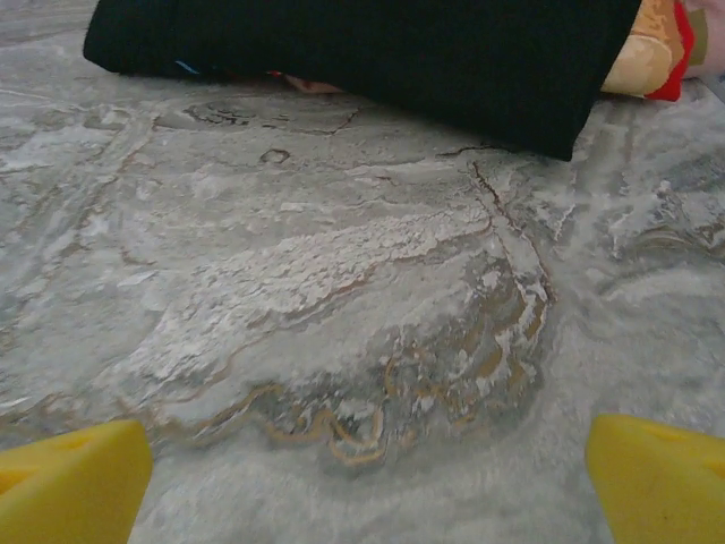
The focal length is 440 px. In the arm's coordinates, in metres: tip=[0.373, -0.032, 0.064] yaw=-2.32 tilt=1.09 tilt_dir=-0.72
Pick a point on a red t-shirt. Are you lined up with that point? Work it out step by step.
Red t-shirt: at (679, 45)
Spot straight below the gripper: (376, 487)
Offset right in the image ≈ 0.145 m
Offset up in the image ≈ 0.174 m
Image right, in the arm's axes = (cos(yaw), sin(yaw)) = (cos(-2.32), sin(-2.32)) = (-0.681, -0.732)
Image up, in the arm's axes = (-sin(yaw), cos(yaw)) = (0.732, -0.681)
Move = offset right · image right + offset up · image up = 0.145 · (-0.681, -0.732) + 0.174 · (0.732, -0.681) = (0.029, -0.225) m
Target = tip + move = (0.373, -0.032) + (0.029, -0.225) = (0.402, -0.257) m
Length of the move = √(0.029² + (-0.225)²) = 0.227 m
Lined up (within 0.02 m)? 0.227 ≥ 0.02, so no
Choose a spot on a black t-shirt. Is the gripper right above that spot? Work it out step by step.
Black t-shirt: at (374, 56)
Spot straight below the gripper: (376, 487)
Offset right in the image ≈ 0.005 m
Offset up in the image ≈ 0.177 m
Image right, in the arm's axes = (cos(yaw), sin(yaw)) = (cos(-2.32), sin(-2.32)) = (-0.681, -0.732)
Image up, in the arm's axes = (-sin(yaw), cos(yaw)) = (0.732, -0.681)
Move = offset right · image right + offset up · image up = 0.005 · (-0.681, -0.732) + 0.177 · (0.732, -0.681) = (0.126, -0.124) m
Target = tip + move = (0.373, -0.032) + (0.126, -0.124) = (0.499, -0.156) m
Length of the move = √(0.126² + (-0.124)²) = 0.177 m
Lined up (within 0.02 m)? 0.177 ≥ 0.02, so no
